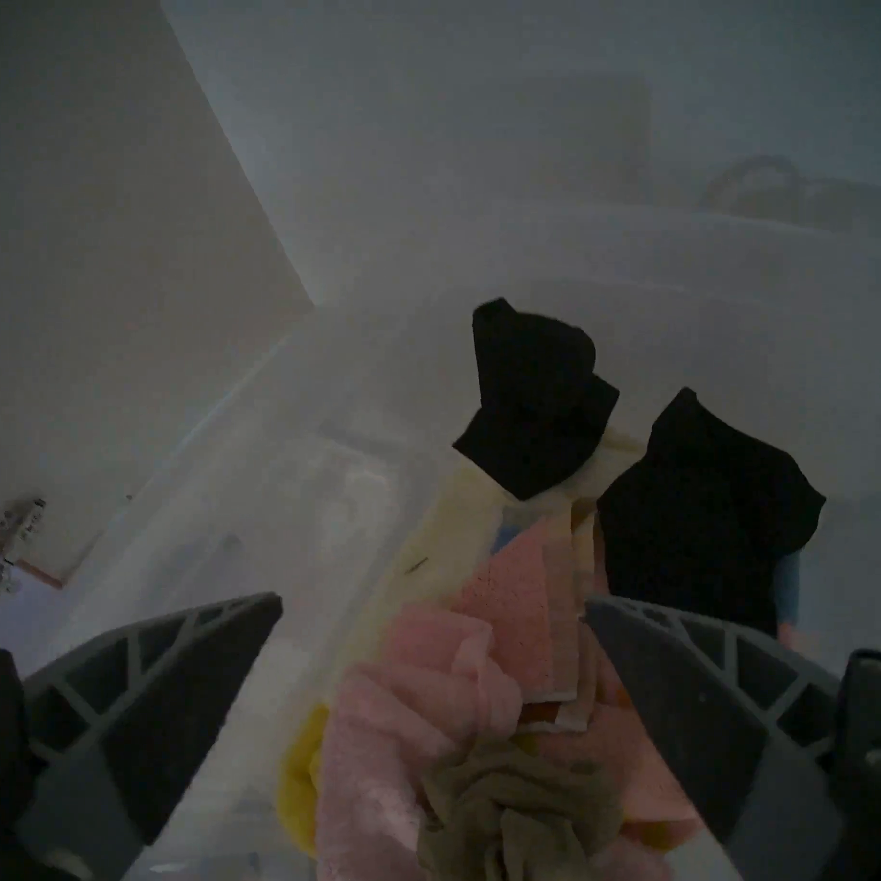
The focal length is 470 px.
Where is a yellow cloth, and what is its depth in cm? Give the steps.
Position in the image: (298, 770)
Opposite edges: (294, 843), (305, 720)
Size in the image = sqrt((305 - 294)^2 + (843 - 720)^2) = 123 px
True size ≈ 7.6 cm
Distance from the camera = focal length * true size / size in the image = 470 * 7.6 / 123 = 29.0 cm
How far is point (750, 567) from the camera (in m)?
0.230
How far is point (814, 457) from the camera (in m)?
0.358
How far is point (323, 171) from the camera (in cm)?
48.4
